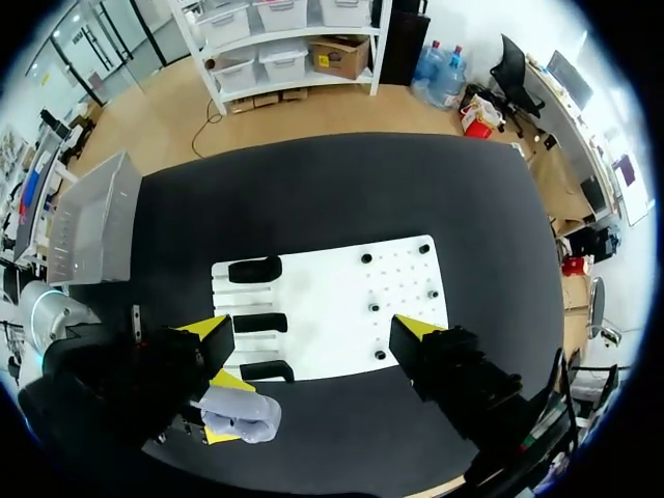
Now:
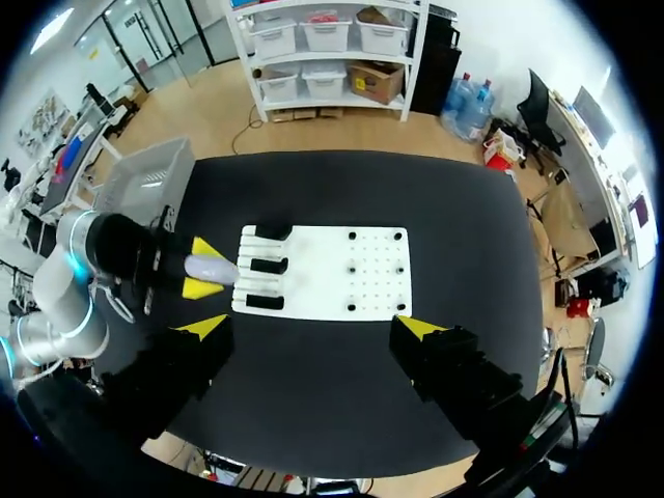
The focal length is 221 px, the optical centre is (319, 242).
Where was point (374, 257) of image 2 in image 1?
[397, 283]
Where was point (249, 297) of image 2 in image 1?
[243, 367]
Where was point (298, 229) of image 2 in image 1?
[290, 260]
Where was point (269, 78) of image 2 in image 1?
[223, 67]
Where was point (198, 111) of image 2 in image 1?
[153, 116]
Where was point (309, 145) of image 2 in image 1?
[275, 133]
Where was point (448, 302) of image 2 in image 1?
[484, 316]
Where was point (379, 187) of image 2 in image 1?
[387, 182]
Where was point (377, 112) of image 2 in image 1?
[344, 88]
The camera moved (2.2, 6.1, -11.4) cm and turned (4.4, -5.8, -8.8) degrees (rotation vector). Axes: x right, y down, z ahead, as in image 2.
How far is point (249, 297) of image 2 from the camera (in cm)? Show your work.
In image 1: (243, 367)
Lens distortion: too large to triangulate
Depth by eye ≈ 32.1 cm
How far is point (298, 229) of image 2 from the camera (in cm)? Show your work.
In image 1: (290, 260)
Lens distortion: small
Corrected for the turn = (290, 260) rotated by (-4.4, 5.8, 8.8) degrees = (309, 274)
Disparity in y = 274 − 229 = 45 px
Pixels from centre = 274 − 242 = 32 px
Depth = (focal length × move down − pixels from centre × move ahead) ÷ disparity = (221 × 6.1 − 32 × (-11.4)) ÷ 45 = (1348.1 − (-364.8)) ÷ 45 = 1712.9 ÷ 45 = 38.1 cm
